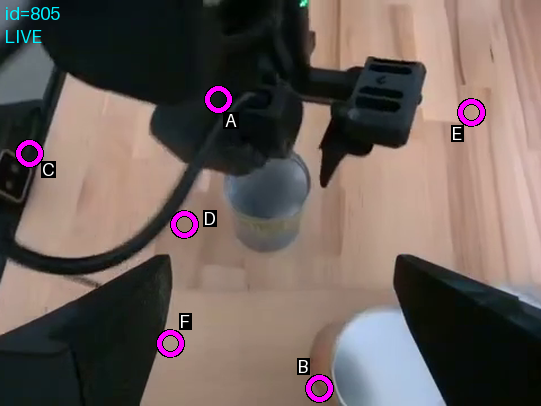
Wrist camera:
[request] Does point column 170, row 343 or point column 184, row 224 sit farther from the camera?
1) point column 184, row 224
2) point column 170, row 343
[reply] 1
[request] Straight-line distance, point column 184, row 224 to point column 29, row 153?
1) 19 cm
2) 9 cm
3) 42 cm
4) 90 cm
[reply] 1
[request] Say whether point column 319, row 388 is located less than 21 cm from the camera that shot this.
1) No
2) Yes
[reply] 1
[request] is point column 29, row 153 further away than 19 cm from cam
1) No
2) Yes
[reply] 2
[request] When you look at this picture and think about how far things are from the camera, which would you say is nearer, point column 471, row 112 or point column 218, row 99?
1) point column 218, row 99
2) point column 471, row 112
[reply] 1
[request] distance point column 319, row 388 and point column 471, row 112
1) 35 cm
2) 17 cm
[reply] 1
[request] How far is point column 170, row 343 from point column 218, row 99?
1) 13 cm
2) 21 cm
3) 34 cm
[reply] 2
